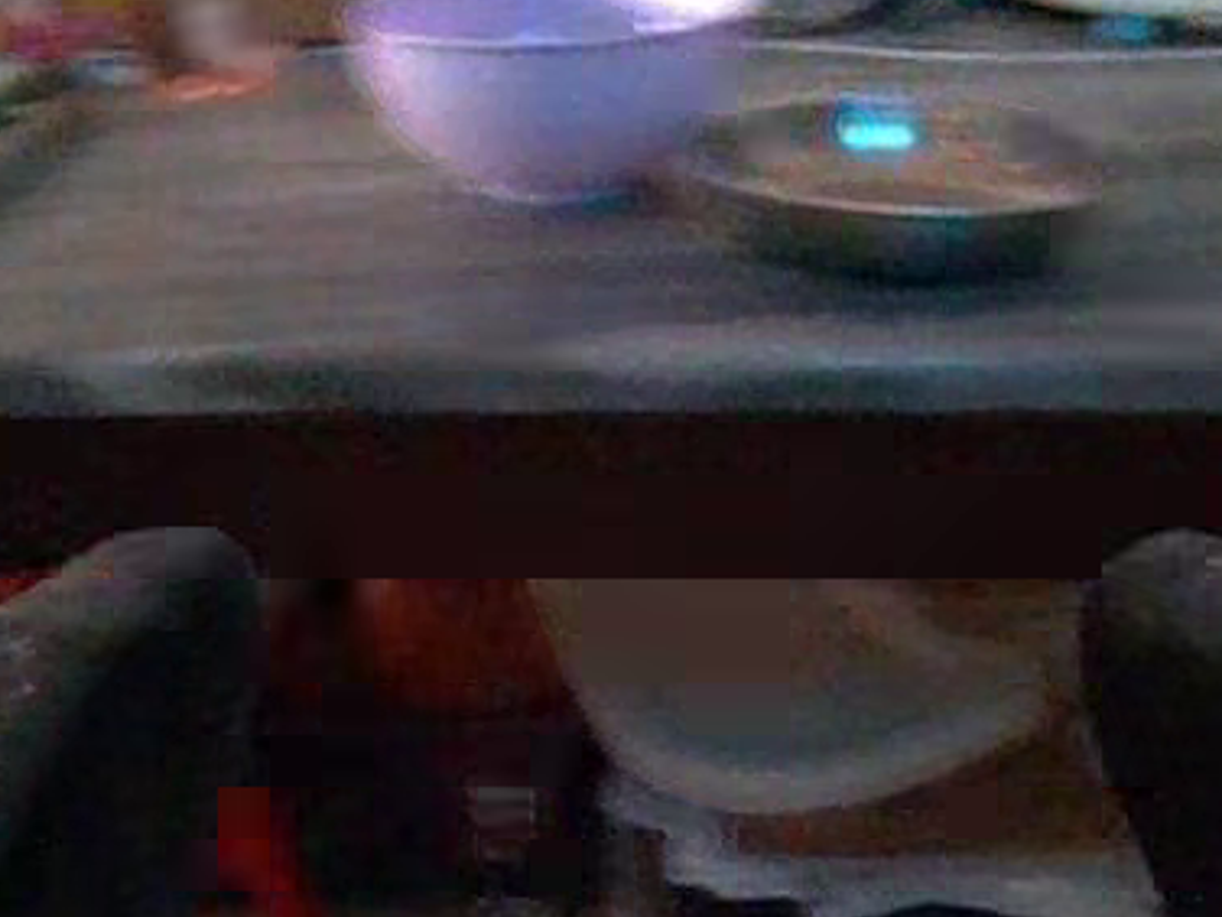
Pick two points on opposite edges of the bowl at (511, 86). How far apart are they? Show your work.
True size: about 12.6 cm
Edges: (365, 86), (736, 86)
Apparent size = 736 - 365 = 371 px
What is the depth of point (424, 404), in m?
0.354
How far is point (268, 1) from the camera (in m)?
0.690
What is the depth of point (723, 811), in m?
0.799
